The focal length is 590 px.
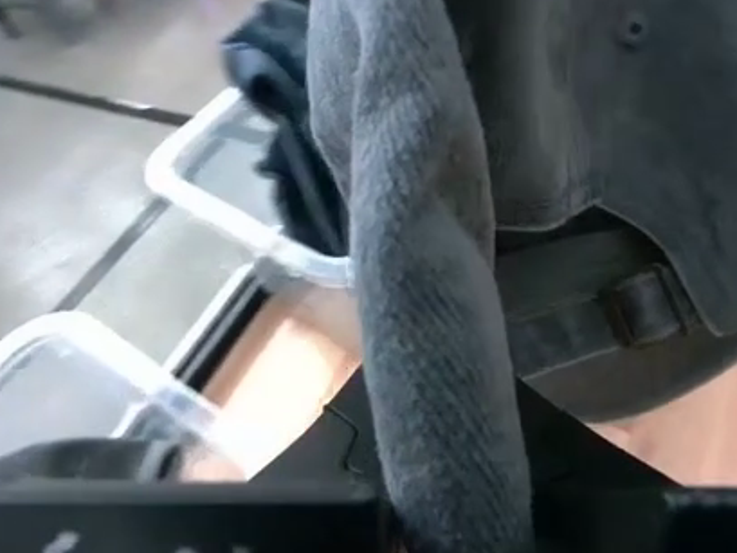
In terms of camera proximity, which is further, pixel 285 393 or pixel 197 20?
pixel 197 20

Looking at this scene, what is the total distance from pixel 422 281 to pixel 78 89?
301.4 centimetres

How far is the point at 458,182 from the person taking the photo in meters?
0.070

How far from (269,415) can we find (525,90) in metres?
0.333

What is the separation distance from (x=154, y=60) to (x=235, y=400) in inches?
102.17

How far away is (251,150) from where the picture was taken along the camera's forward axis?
40.9 centimetres

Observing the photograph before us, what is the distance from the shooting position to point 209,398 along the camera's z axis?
430 millimetres

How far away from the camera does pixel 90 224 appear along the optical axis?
78.89 inches

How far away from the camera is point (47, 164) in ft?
7.634

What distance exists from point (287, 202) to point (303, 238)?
2.6cm

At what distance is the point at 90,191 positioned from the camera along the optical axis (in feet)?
6.992

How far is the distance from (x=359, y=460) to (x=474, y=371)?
1.5cm

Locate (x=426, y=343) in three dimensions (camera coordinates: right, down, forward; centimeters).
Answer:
(0.6, 0.7, 6.3)

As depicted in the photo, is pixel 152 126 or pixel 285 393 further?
pixel 152 126

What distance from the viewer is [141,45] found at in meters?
2.757

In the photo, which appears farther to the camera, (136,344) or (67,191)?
(67,191)

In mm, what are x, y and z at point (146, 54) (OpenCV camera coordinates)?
(-1022, -1023, 2685)

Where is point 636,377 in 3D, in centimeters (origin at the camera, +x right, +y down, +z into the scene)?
(7.8, 2.9, 16.7)

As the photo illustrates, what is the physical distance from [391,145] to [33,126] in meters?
2.959

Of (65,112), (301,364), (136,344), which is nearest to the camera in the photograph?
(301,364)

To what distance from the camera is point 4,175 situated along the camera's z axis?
7.742ft

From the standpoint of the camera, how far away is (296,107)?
1.043 ft

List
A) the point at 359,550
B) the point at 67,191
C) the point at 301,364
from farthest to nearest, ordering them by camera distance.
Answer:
the point at 67,191
the point at 301,364
the point at 359,550
